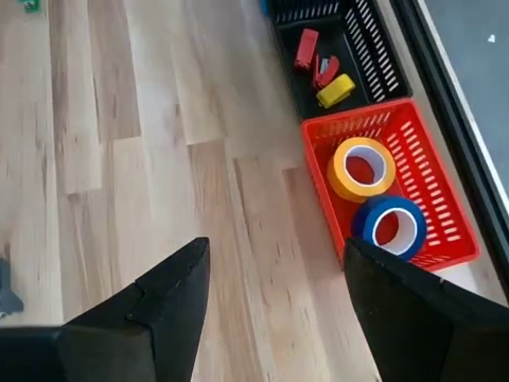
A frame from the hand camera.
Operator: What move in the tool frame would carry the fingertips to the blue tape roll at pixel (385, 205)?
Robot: Measured from the fingertips in gripper coordinates, the blue tape roll at pixel (385, 205) lies 11.0 cm right, 6.2 cm down and 18.1 cm forward.
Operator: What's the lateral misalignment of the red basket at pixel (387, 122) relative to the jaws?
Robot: For the red basket at pixel (387, 122): 12.9 cm right.
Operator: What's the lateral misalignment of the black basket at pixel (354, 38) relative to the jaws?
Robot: For the black basket at pixel (354, 38): 11.1 cm right.
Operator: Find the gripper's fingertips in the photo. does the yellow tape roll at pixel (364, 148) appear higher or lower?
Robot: In the photo, the yellow tape roll at pixel (364, 148) appears higher than the gripper's fingertips.
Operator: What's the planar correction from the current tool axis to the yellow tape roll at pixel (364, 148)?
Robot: The alignment correction needed for the yellow tape roll at pixel (364, 148) in the gripper's own frame is 10.4 cm right and 2.3 cm down.
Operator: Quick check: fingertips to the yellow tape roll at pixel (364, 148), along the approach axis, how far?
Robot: 23.5 cm ahead.
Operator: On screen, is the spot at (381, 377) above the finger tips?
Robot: No.
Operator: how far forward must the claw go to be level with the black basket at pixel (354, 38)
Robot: Roughly 32.8 cm.
